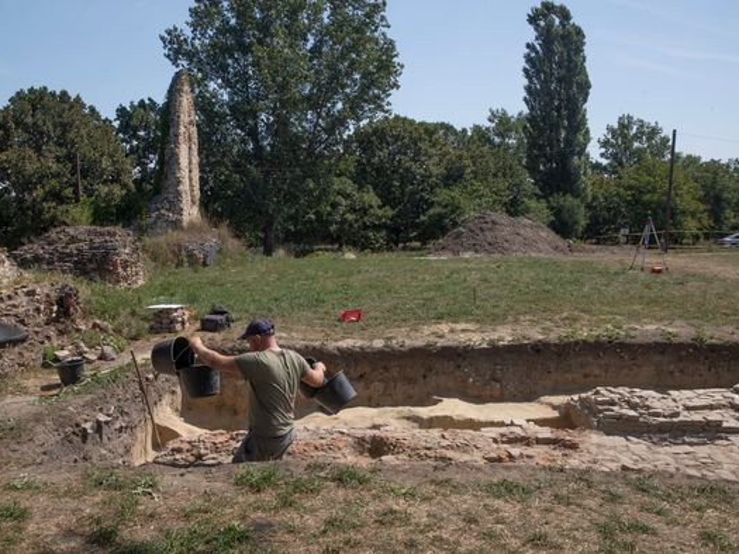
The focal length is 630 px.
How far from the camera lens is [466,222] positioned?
3157 centimetres

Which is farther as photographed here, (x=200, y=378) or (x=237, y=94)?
(x=237, y=94)

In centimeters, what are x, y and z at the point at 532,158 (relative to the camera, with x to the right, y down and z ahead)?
(1172, -860, 4686)

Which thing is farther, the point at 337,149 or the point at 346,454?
the point at 337,149

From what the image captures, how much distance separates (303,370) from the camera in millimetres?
6082

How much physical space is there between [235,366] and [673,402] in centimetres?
624

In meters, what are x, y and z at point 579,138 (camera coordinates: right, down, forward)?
(14.32, -9.52, 44.77)

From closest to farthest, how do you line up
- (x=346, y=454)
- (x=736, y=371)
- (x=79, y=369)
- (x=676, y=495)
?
(x=676, y=495)
(x=346, y=454)
(x=79, y=369)
(x=736, y=371)

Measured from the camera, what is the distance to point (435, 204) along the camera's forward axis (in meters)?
38.9

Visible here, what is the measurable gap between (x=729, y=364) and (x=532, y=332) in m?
3.11

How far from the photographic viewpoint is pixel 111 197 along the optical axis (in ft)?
93.9

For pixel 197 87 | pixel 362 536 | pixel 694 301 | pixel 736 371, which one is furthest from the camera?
pixel 197 87

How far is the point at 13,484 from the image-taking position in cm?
520

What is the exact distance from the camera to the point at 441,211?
38.2m

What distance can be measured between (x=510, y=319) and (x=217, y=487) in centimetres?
817

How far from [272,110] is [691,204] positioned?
31.9 metres

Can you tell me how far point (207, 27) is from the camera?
30417mm

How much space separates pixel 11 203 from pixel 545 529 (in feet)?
89.6

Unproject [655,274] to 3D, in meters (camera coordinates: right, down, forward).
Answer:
(8.07, -0.06, 18.68)

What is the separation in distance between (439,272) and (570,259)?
7687 mm

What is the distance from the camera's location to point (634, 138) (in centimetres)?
7253

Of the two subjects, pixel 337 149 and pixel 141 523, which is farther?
pixel 337 149

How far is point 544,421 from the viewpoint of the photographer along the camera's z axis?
970cm
